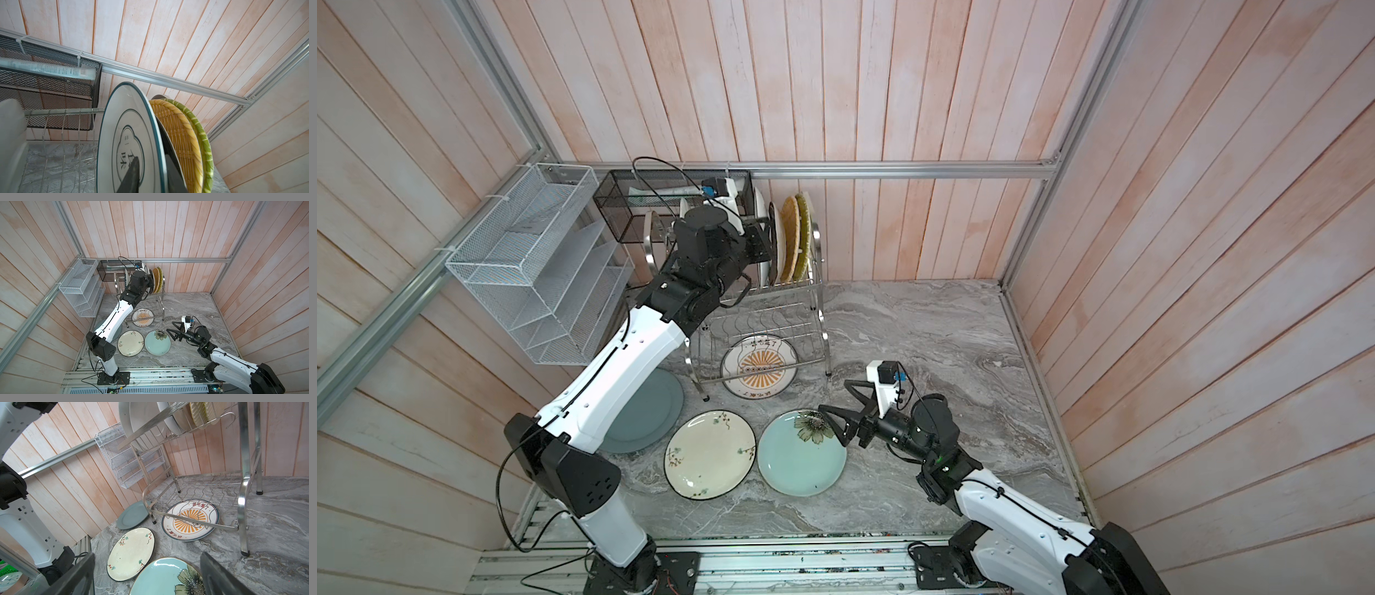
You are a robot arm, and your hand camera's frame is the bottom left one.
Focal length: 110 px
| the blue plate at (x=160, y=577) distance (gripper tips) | 24.7 centimetres |
